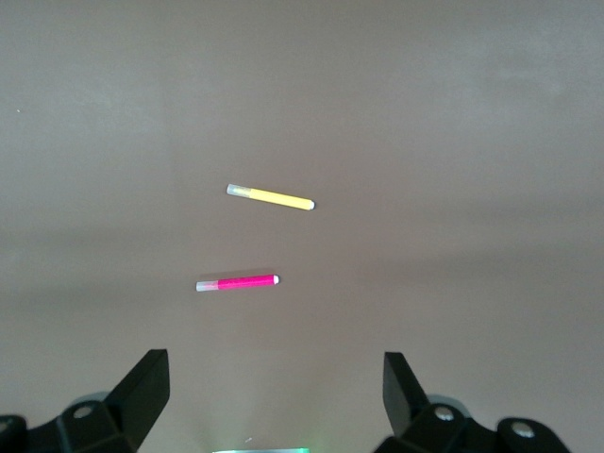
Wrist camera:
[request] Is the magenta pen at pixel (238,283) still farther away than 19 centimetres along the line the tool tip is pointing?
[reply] yes
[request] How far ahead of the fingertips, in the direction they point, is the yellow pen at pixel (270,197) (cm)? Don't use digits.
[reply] forty centimetres
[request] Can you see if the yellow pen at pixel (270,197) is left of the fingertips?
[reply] yes
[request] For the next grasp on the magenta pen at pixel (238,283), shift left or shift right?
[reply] left
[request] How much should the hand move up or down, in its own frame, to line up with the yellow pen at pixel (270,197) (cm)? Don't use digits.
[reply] up: six centimetres
